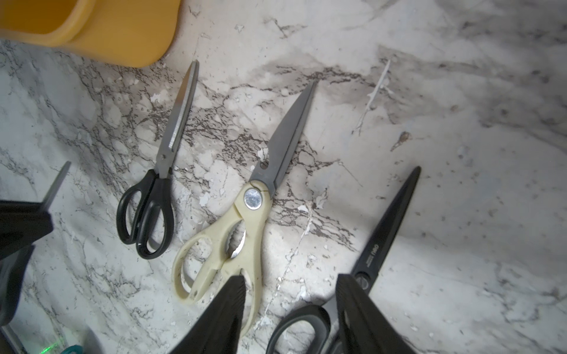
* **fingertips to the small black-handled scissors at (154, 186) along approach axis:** 8.6 centimetres
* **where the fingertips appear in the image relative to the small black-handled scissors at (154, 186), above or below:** below
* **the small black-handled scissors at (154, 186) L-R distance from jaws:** 11.2 centimetres to the left
